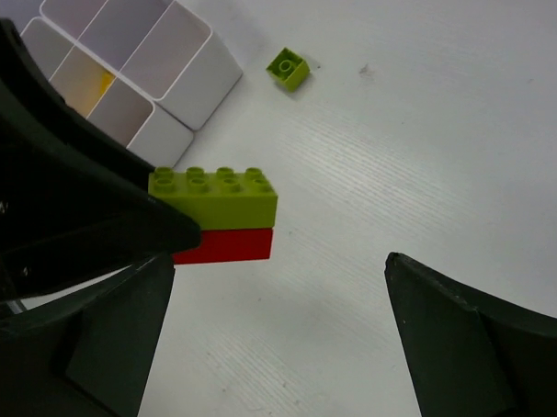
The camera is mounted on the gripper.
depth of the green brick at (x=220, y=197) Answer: Around 176mm.
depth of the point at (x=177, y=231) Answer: Around 170mm.
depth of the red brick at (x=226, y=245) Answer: Around 189mm.
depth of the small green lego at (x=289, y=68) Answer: Around 370mm.
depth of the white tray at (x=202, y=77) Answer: Around 376mm.
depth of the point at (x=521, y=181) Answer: Around 286mm.
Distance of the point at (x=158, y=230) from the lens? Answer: Around 165mm.
